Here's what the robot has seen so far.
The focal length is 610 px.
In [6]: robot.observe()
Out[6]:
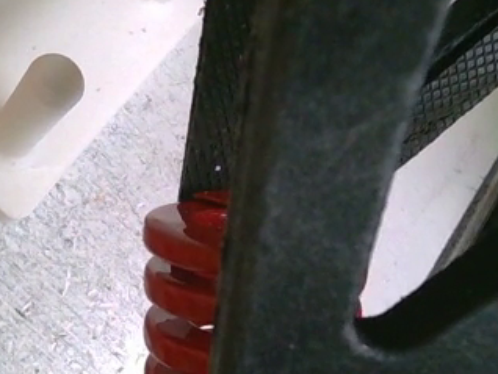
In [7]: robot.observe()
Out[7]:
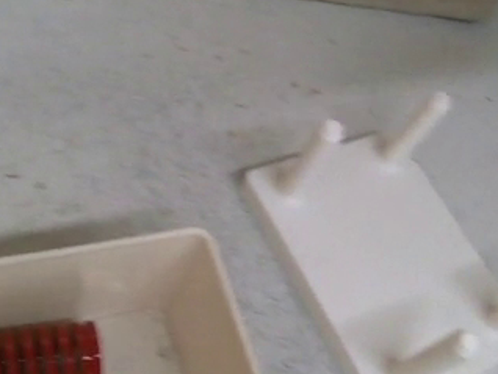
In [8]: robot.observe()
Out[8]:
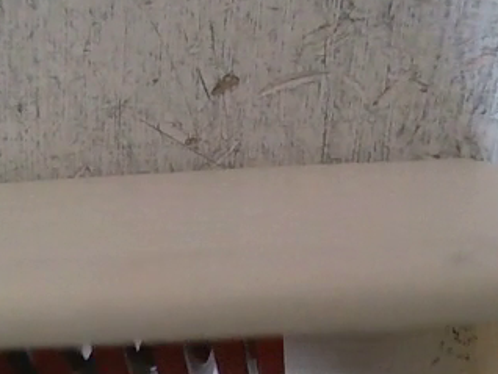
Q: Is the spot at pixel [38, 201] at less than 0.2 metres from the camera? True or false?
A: true
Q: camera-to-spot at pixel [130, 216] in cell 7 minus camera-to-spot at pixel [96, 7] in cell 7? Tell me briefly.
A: Around -0.074 metres, I think.
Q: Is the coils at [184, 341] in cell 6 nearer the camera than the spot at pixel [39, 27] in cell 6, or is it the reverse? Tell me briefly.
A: the coils at [184, 341] in cell 6
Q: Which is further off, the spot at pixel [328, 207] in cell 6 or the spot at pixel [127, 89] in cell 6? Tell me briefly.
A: The spot at pixel [127, 89] in cell 6.
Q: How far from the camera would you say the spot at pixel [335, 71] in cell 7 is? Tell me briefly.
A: Depth: 0.446 metres.
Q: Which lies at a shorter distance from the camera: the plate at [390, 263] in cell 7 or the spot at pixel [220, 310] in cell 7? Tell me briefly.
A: That would be the spot at pixel [220, 310] in cell 7.
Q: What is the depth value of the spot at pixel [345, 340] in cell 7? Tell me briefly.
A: Roughly 0.313 metres.
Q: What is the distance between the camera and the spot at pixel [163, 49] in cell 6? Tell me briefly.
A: It's roughly 0.234 metres from the lens.
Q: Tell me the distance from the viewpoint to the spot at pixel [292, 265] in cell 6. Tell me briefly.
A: Looks like 0.046 metres.
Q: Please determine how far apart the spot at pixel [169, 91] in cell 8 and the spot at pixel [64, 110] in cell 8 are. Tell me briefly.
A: That's roughly 0.017 metres.
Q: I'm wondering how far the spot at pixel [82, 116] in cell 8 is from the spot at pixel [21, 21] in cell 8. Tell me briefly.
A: Close to 0.017 metres.
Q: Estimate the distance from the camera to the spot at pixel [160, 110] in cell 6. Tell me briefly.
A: 0.245 metres or so.
